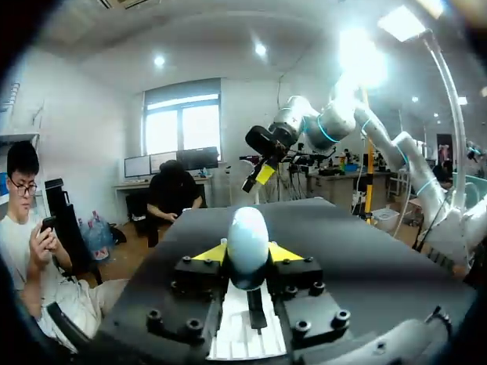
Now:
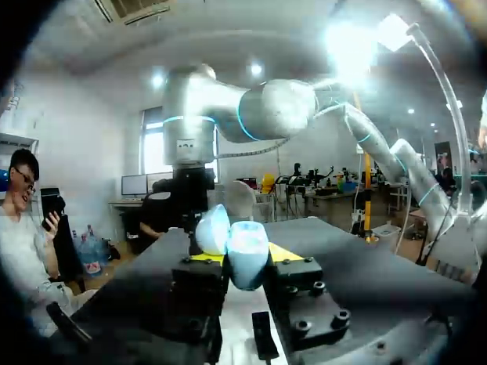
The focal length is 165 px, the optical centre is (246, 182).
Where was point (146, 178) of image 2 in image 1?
[149, 159]
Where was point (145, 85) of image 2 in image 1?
[147, 68]
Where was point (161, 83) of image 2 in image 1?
[163, 64]
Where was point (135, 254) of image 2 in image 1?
[140, 236]
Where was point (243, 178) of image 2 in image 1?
[246, 156]
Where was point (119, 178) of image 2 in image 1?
[121, 160]
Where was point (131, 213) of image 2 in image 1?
[136, 195]
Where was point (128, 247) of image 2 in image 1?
[133, 229]
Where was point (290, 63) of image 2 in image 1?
[295, 44]
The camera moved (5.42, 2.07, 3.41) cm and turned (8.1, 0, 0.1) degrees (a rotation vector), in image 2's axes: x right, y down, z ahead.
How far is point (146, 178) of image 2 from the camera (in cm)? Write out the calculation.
In image 1: (149, 159)
Lens distortion: too large to triangulate
Depth by eye ~ 231.7 cm
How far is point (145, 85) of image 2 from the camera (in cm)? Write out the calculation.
In image 1: (147, 68)
Lens distortion: too large to triangulate
Depth by eye ~ 191.7 cm
